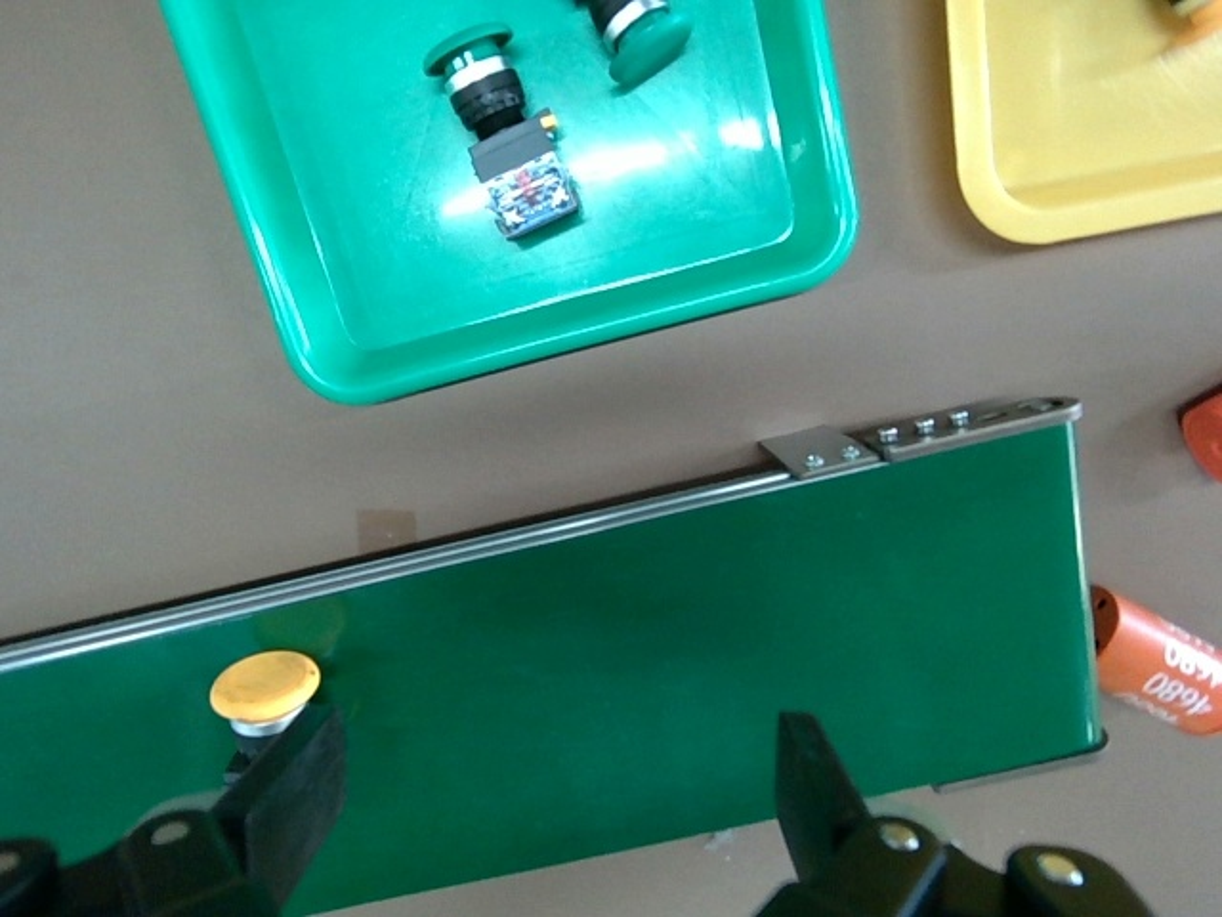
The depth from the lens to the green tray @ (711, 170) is 32.6 cm.
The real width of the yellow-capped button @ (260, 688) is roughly 4.0 cm.
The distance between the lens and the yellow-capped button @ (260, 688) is 28.4 cm.
